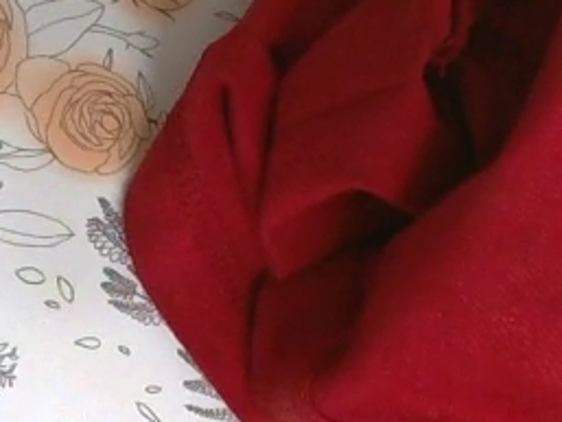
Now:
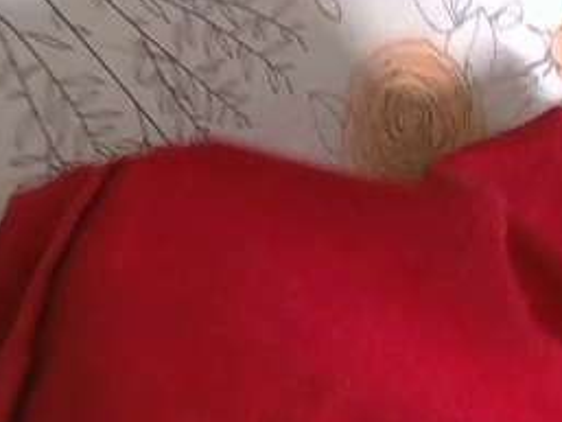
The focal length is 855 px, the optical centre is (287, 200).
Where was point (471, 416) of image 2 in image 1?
out of view
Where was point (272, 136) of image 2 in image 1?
hidden
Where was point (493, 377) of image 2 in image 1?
out of view
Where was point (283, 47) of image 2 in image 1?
hidden
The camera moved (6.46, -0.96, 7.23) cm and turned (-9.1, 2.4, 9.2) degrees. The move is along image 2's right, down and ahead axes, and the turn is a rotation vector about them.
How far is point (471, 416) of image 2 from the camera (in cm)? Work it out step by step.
Same point in image 1: out of view, so can't triangulate
Depth ≈ 18.9 cm
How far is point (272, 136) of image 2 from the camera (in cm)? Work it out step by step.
Same point in image 1: hidden, so can't triangulate
Depth ≈ 19.0 cm
